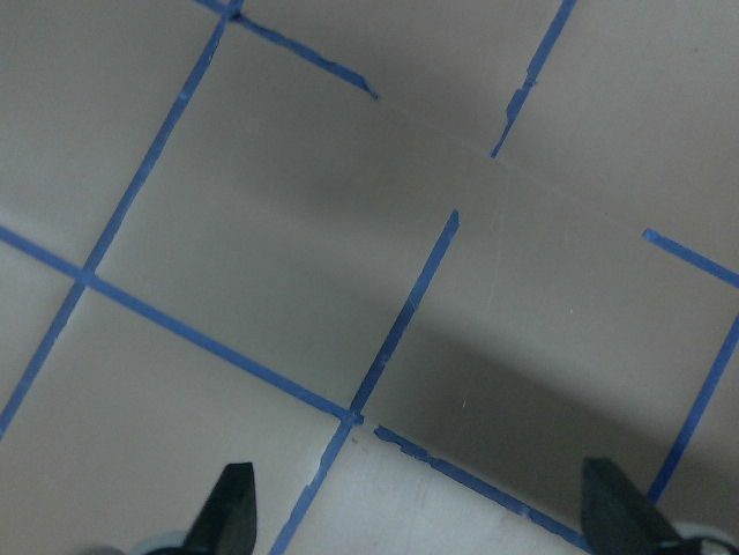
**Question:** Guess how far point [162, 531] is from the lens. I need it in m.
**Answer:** 0.414 m

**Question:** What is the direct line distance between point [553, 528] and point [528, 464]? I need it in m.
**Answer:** 0.054 m

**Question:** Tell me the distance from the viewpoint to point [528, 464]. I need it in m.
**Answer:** 0.418 m

